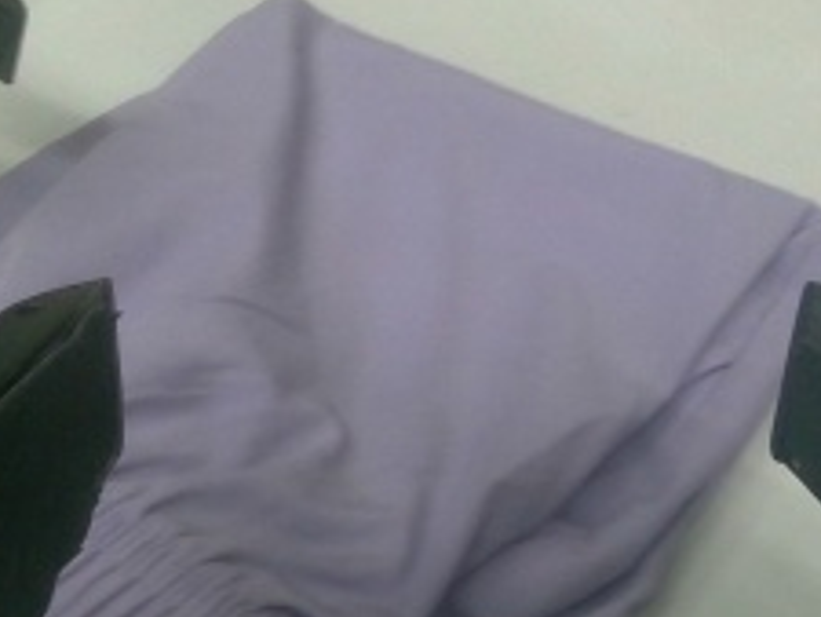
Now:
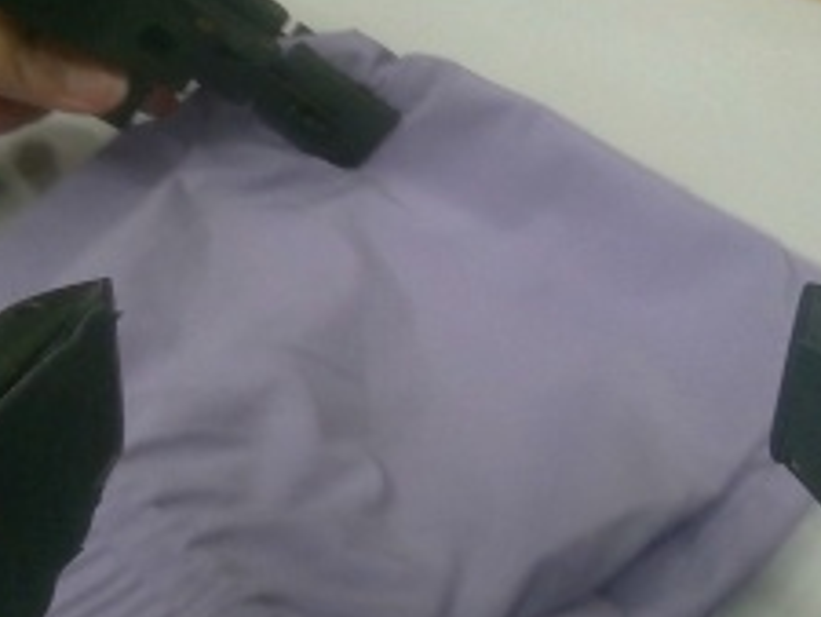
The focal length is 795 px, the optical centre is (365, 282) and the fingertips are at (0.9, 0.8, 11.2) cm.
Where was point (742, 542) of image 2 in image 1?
[699, 448]
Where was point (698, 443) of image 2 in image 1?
[651, 356]
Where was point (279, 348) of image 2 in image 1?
[223, 307]
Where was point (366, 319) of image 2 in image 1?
[305, 269]
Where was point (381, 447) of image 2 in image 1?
[336, 398]
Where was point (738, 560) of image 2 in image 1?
[697, 466]
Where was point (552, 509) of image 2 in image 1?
[508, 434]
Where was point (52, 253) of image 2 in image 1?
out of view
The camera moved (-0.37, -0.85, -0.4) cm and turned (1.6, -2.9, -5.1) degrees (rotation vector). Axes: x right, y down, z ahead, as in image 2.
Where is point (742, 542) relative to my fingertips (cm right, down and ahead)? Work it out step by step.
Same point in image 1: (699, 448)
Lens distortion: small
With the camera's turn undone = (699, 448) rotated by (-1.6, 2.9, 5.1) degrees = (732, 507)
Shift in y = 507 - 542 = -35 px
Pixels from centre = 507 - 282 = 225 px
Depth = (focal length · move down - pixels from centre · move ahead) / shift = (795 · (-0.85) - 225 · (-0.4)) / (-35) = (-675.75 - (-90)) / (-35) = -585.75 / (-35) = 16.7 cm
Right of the camera = (x - centre x) · depth / focal length = (742 - 365) · 16.7 / 795 = 7.9 cm
Down from the camera = (y - centre y) · depth / focal length = (542 - 282) · 16.7 / 795 = 5.5 cm
From the fingertips = (right, down, depth) - fingertips = (7.9, 5.5, 16.7) - (0.9, 0.8, 11.2) = (7.0, 4.7, 5.5) cm
Would closing now pinch that exact spot? no
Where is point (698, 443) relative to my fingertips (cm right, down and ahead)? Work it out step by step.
Same point in image 1: (651, 356)
Lens distortion: small
With the camera's turn undone = (651, 356) rotated by (-1.6, 2.9, 5.1) degrees = (689, 408)
Shift in y = 408 - 443 = -35 px
Pixels from centre = 408 - 282 = 126 px
Depth = (focal length · move down - pixels from centre · move ahead) / shift = (795 · (-0.85) - 126 · (-0.4)) / (-35) = (-675.75 - (-50.4)) / (-35) = -625.35 / (-35) = 17.9 cm
Right of the camera = (x - centre x) · depth / focal length = (698 - 365) · 17.9 / 795 = 7.5 cm
Down from the camera = (y - centre y) · depth / focal length = (443 - 282) · 17.9 / 795 = 3.6 cm
From the fingertips = (right, down, depth) - fingertips = (7.5, 3.6, 17.9) - (0.9, 0.8, 11.2) = (6.6, 2.8, 6.7) cm
Would closing now pinch that exact spot? no
